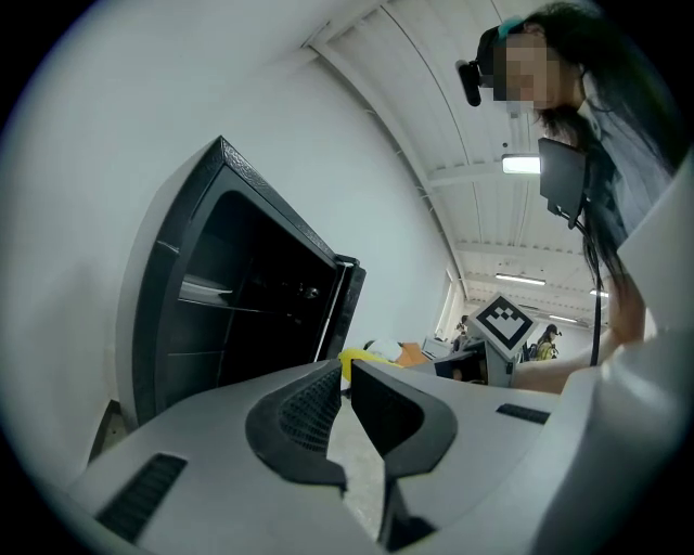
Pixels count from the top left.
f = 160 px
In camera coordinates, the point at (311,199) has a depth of 1.026 m.
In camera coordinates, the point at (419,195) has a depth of 2.015 m.
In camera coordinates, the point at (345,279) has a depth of 0.420 m.
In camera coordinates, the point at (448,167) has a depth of 1.640 m.
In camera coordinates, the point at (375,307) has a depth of 1.620 m.
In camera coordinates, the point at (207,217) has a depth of 0.118 m.
